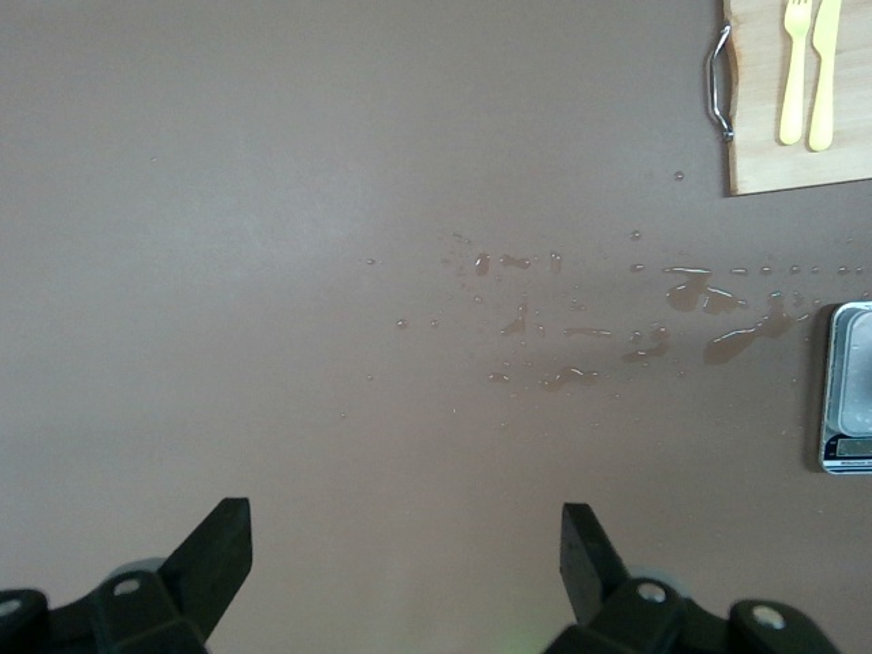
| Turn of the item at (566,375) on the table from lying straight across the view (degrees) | 10 |
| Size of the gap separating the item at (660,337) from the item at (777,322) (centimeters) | 4 |
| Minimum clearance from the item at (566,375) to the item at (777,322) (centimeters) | 12 |
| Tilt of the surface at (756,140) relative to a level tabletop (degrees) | 4 |
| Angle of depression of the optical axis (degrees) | 81 |
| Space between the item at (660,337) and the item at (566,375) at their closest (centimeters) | 3 |
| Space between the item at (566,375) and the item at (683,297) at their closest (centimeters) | 11 |
